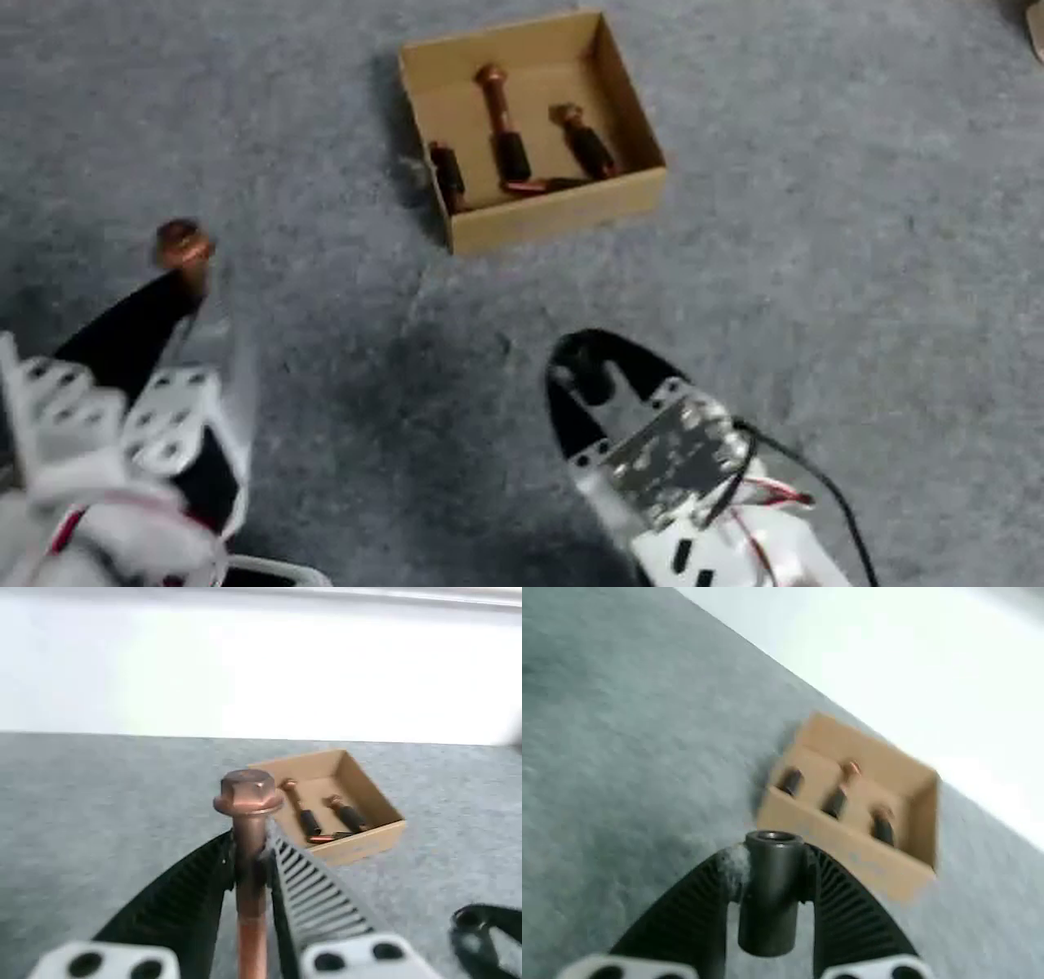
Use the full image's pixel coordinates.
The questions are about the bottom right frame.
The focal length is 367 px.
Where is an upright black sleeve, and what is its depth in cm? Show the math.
Location: (768, 909)
Edge pixels: (767, 956), (777, 832)
Size in the image = sqrt((777 - 767)**2 + (956 - 832)**2) = 124 px
True size ~ 3.8 cm
Depth = focal length * true size / size in the image = 367 * 3.8 / 124 = 11.2 cm
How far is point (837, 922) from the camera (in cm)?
8.8
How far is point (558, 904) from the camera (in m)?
0.234
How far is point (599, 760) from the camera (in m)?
0.327
